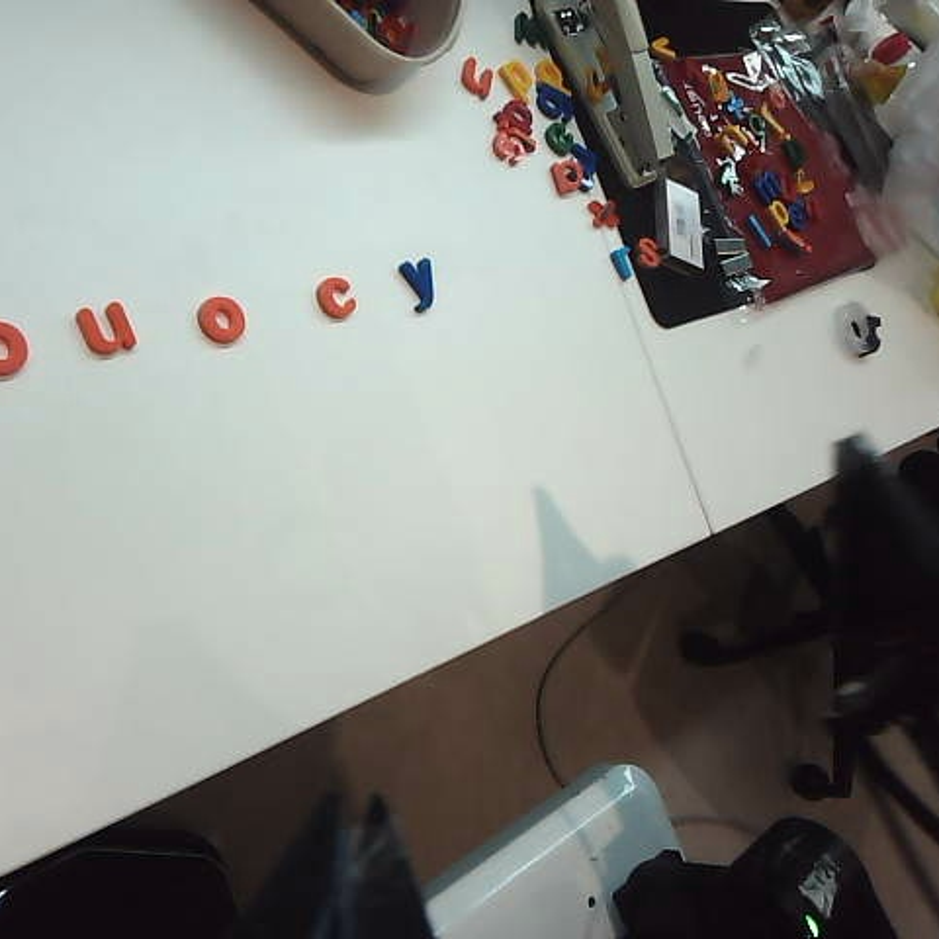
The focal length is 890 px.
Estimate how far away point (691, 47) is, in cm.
79.2
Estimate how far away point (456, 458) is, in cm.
54.4
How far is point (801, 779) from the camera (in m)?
1.80
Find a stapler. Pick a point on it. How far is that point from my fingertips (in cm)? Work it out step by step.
Where the fingertips would meet: at (350, 828), depth ≈ 9.5 cm
Stapler: at (597, 38), depth ≈ 68.7 cm
Ahead = object depth - fingertip depth = 68.7 - 9.5 = 59.2 cm
Right of the fingertips ≈ 13.2 cm
Down from the fingertips ≈ -37.2 cm
Distance = sqrt(ahead^2 + right^2 + down^2) = sqrt(59.2^2 + 13.2^2 + (-37.2)^2) = 71.2 cm
